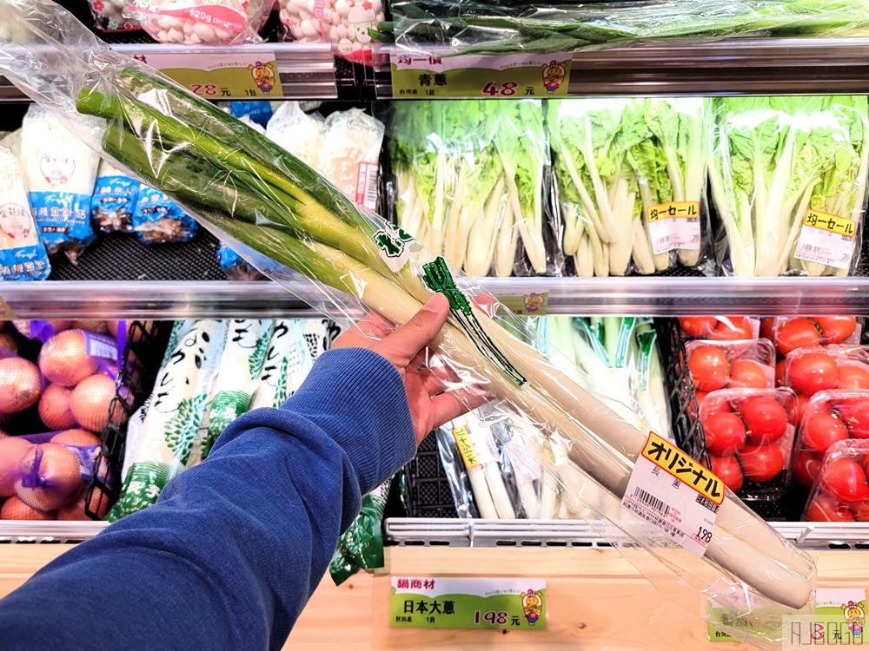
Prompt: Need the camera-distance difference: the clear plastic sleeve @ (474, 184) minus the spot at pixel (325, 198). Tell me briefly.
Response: The clear plastic sleeve @ (474, 184) is farther by 8.1 inches.

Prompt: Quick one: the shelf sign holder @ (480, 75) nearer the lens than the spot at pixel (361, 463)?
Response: No.

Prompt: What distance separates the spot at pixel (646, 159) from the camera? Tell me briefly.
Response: Roughly 33.9 inches from the viewpoint.

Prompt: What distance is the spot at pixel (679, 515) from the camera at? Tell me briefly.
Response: Roughly 24.7 inches from the viewpoint.

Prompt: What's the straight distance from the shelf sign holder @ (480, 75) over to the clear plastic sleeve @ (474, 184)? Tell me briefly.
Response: Just about 7.3 inches.

